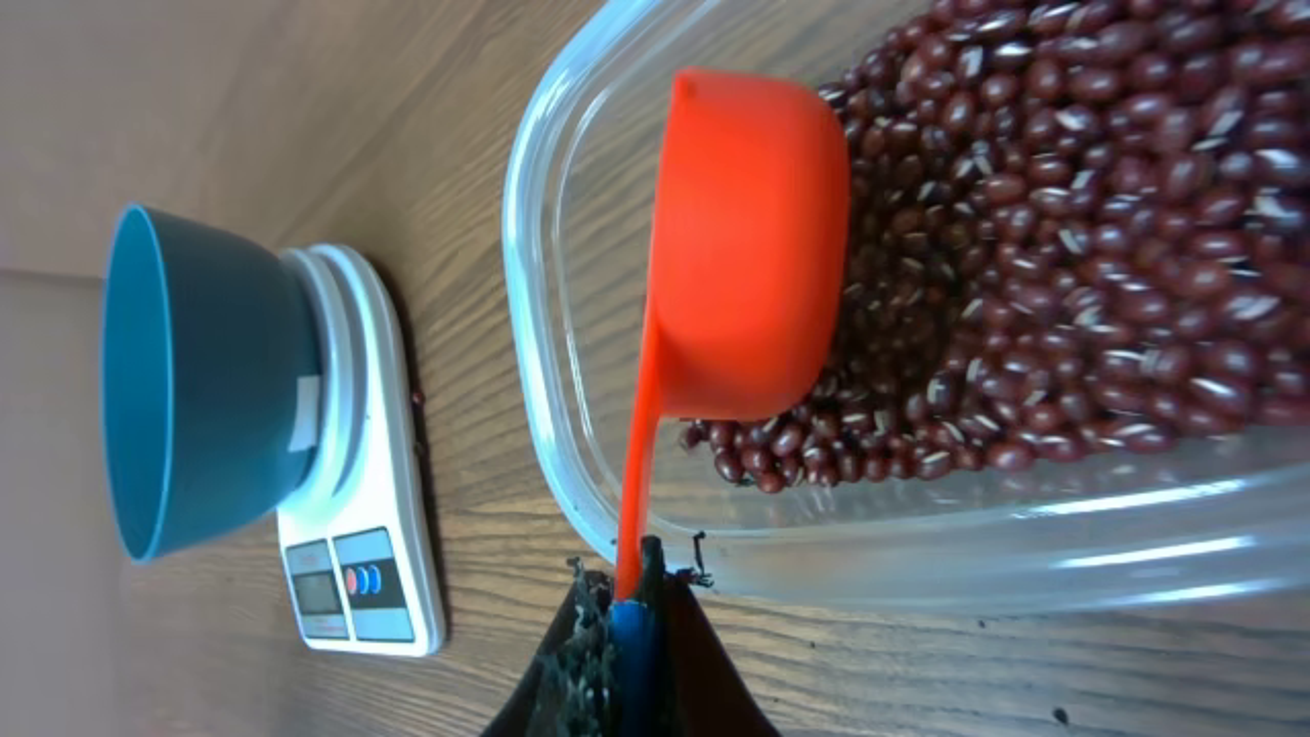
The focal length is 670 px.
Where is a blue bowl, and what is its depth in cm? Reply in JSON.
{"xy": [211, 340], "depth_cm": 26.6}
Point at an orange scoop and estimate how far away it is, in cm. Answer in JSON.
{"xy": [752, 191], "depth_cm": 10.7}
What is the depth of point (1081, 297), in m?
0.11
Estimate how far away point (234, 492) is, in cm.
28.6
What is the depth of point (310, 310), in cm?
31.6
